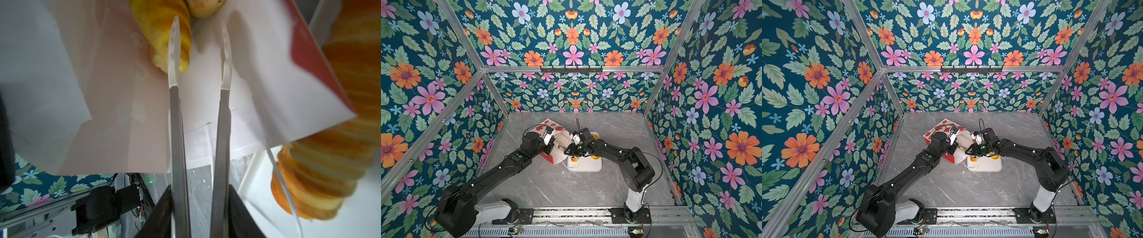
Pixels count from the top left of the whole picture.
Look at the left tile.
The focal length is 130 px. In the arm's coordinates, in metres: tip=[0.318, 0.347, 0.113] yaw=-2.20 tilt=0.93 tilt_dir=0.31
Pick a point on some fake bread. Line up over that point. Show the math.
Fake bread: at (321, 175)
Spot straight below the gripper: (252, 163)
Gap right in the image ≈ 0.060 m
Gap up in the image ≈ 0.010 m, ignoring height (the point only appears below the landing spot because of the viewpoint)
Image right, in the arm's axes = (cos(yaw), sin(yaw)) = (cos(-2.20), sin(-2.20)) = (-0.589, -0.808)
Image up, in the arm's axes = (-sin(yaw), cos(yaw)) = (0.808, -0.589)
Move = gap right × image right + gap up × image up = 0.060 × (-0.589, -0.808) + 0.010 × (0.808, -0.589) = (-0.027, -0.054) m
New position = tip + move = (0.318, 0.347) + (-0.027, -0.054) = (0.291, 0.293) m
Distance to move = √((-0.027)² + (-0.054)²) = 0.060 m
Already lined up (within 0.02 m)? 0.060 ≥ 0.02, so no
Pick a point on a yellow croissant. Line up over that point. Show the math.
Yellow croissant: at (158, 31)
Spot straight below the gripper: (252, 163)
Gap right in the image ≈ -0.061 m
Gap up in the image ≈ 0.135 m
Image right, in the arm's axes = (cos(yaw), sin(yaw)) = (cos(-2.20), sin(-2.20)) = (-0.589, -0.808)
Image up, in the arm's axes = (-sin(yaw), cos(yaw)) = (0.808, -0.589)
Move = gap right × image right + gap up × image up = -0.061 × (-0.589, -0.808) + 0.135 × (0.808, -0.589) = (0.145, -0.030) m
New position = tip + move = (0.318, 0.347) + (0.145, -0.030) = (0.463, 0.317) m
Distance to move = √(0.145² + (-0.030)²) = 0.148 m
Already lined up (within 0.02 m)? 0.148 ≥ 0.02, so no
